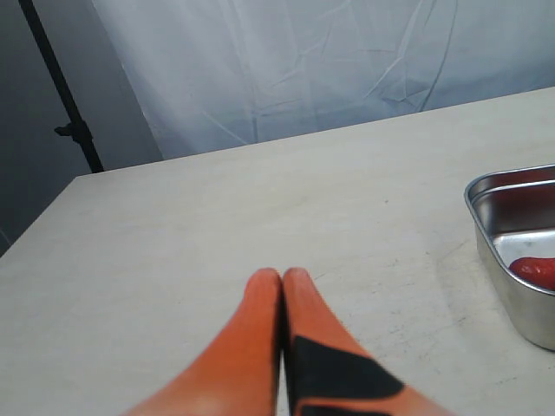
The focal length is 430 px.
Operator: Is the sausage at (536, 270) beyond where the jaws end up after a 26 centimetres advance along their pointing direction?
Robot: No.
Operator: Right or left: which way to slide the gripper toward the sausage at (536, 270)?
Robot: right
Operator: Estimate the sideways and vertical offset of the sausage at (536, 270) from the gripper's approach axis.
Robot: Right by 19.6 centimetres; down by 10.3 centimetres.
